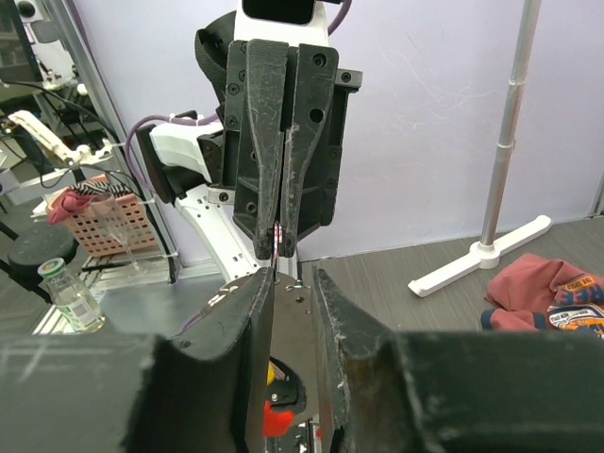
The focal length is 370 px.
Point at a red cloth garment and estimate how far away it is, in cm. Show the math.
Pixel: (72, 203)
Endpoints: (50, 224), (79, 195)
Span in pixels = √((79 − 50)² + (224 − 195)²) = 41 px
Actual span ≈ 10.1 cm
Depth = focal length × actual span / span in pixels = 370 × 10.1 / 41 = 91.1 cm
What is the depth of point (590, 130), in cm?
75.9
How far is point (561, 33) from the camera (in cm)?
65.9
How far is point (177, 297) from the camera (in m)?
0.820
